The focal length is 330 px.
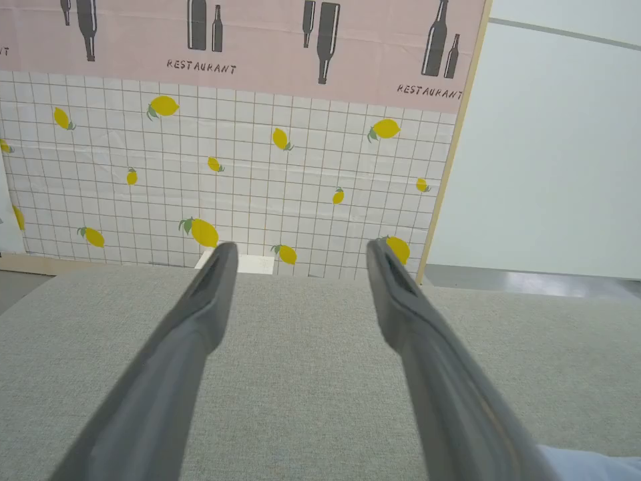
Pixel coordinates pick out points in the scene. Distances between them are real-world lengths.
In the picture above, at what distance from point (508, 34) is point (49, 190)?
1.448m

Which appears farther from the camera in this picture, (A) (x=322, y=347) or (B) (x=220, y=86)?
(B) (x=220, y=86)

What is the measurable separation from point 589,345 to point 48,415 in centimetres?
58.0

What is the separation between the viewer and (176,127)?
2.740 ft

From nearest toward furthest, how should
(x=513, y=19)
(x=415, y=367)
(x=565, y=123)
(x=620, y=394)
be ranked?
(x=415, y=367) < (x=620, y=394) < (x=513, y=19) < (x=565, y=123)

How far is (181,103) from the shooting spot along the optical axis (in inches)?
31.98

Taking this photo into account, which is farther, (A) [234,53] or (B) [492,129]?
(B) [492,129]

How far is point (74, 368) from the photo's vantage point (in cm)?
28.6

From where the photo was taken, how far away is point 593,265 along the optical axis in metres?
1.347

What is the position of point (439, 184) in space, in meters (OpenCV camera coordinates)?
(0.339, -0.165, 0.968)

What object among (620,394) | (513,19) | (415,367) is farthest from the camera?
(513,19)

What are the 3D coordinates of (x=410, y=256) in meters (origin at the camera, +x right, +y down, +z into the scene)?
(0.277, 0.049, 1.048)

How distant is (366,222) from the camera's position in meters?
0.996

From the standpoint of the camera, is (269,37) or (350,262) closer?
(269,37)

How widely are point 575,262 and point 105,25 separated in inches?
68.56

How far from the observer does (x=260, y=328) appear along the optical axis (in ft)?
1.206

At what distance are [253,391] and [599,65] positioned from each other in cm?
138.8

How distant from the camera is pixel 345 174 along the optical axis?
0.933 metres

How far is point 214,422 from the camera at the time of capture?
0.847 feet

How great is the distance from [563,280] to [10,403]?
5.451 feet

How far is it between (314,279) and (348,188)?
49.4 cm

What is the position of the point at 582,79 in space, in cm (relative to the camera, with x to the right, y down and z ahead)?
(83.0, -51.0, 105.9)

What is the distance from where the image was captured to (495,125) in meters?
1.091
